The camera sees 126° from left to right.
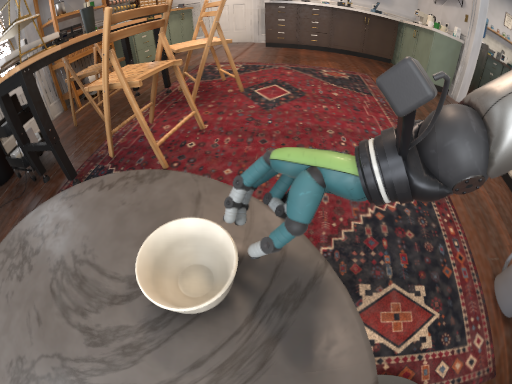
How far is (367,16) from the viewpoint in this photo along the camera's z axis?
2.71 meters

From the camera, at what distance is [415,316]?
22.54 inches

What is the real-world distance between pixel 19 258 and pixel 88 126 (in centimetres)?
183.4

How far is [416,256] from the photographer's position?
735 mm

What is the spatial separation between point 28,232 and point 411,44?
4250 millimetres

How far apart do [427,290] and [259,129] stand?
1.21 metres

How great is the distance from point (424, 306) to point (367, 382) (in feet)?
2.16

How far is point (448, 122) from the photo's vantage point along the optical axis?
0.393ft

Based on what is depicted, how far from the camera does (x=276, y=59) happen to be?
2771 millimetres

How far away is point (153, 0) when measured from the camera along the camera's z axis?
2.79 m

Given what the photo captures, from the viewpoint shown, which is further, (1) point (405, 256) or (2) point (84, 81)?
(2) point (84, 81)

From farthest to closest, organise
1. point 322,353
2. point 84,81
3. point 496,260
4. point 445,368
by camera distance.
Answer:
point 84,81
point 496,260
point 445,368
point 322,353

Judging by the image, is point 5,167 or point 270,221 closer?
point 270,221

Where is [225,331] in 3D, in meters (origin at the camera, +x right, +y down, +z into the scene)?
(-0.033, 0.152, 0.221)

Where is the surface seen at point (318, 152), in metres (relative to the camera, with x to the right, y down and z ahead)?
(0.055, -0.035, 0.199)

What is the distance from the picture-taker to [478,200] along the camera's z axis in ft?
3.04

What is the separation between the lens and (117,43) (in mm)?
2352

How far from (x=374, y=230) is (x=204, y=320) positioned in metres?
0.81

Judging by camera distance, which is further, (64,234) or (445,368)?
(445,368)

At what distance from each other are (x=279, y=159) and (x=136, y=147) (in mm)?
1339

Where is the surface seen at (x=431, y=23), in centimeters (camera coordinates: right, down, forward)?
(237.3, -227.8, 191.3)

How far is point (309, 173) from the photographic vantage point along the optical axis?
19.6 centimetres

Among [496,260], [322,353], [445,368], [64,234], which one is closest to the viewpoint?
[322,353]
